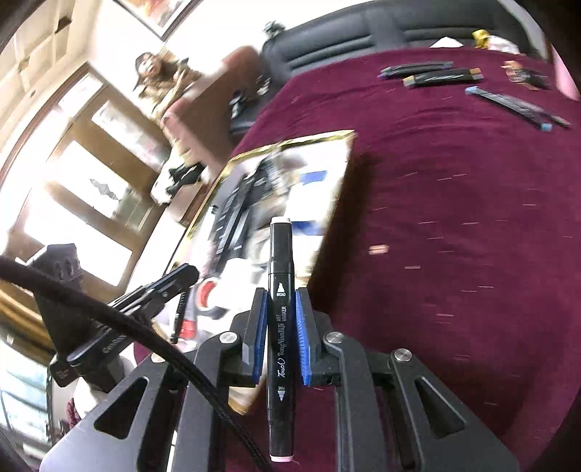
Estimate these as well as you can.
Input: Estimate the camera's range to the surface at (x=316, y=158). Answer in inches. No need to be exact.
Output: 10 in
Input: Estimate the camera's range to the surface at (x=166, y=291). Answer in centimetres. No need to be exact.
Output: 16 cm
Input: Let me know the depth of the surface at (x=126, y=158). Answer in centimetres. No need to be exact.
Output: 229 cm
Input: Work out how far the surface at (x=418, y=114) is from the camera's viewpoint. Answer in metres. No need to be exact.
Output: 0.23 m
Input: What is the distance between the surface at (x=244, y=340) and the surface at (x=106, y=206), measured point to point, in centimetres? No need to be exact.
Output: 308 cm
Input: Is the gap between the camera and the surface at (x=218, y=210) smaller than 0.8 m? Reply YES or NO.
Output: YES
